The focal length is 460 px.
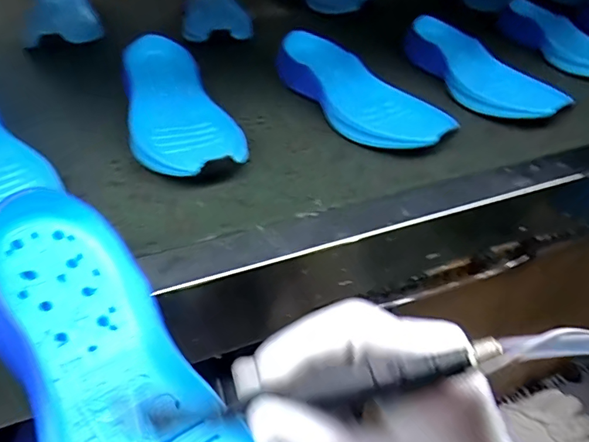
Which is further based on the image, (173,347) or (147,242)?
(147,242)

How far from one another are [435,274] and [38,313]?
0.34m

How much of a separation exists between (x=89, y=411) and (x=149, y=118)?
28.6cm

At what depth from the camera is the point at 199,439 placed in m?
0.25

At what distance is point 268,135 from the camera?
1.591 feet

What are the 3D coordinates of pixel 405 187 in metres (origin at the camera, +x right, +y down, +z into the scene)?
(0.102, -0.031, 0.425)

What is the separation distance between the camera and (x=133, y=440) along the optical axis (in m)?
0.24

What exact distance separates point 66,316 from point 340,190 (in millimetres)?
245

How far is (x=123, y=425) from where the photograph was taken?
237 millimetres

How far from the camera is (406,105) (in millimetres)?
498

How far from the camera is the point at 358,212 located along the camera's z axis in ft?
1.28

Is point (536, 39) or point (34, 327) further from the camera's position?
point (536, 39)

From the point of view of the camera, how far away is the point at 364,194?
16.30 inches

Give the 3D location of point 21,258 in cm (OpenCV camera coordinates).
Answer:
(-15.2, 2.1, 25.8)

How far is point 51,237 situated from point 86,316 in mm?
55

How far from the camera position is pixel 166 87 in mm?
474

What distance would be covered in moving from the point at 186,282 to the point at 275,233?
8.1 centimetres

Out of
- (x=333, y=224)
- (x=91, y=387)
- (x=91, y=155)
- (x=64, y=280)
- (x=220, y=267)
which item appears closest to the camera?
(x=91, y=387)

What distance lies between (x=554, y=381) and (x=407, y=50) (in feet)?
1.88

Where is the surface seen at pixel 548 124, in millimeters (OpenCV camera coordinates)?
(273, -104, 497)

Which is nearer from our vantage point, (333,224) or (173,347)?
(173,347)

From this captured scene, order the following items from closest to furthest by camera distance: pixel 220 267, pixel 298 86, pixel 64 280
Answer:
pixel 64 280
pixel 220 267
pixel 298 86

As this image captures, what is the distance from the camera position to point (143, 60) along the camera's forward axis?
1.606ft
